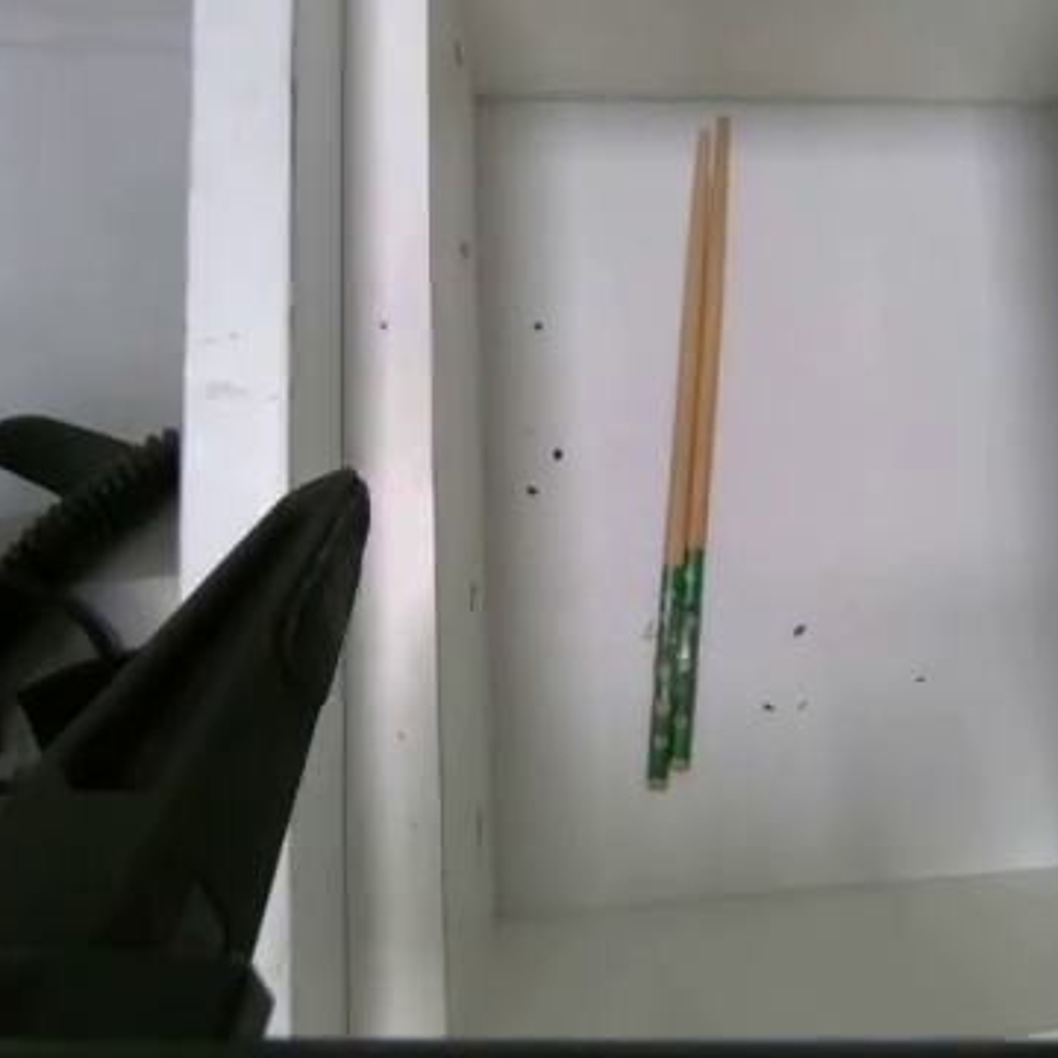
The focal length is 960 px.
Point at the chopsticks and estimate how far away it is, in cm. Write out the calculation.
Pixel: (692, 442)
Opposite edges: (666, 786), (717, 118)
Size in the image = sqrt((717 - 666)^2 + (786 - 118)^2) = 670 px
Actual size ≈ 24.4 cm
Depth = focal length * actual size / size in the image = 960 * 24.4 / 670 = 35.0 cm
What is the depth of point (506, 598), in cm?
33.6
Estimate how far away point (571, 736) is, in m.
0.328
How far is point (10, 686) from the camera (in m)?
0.448
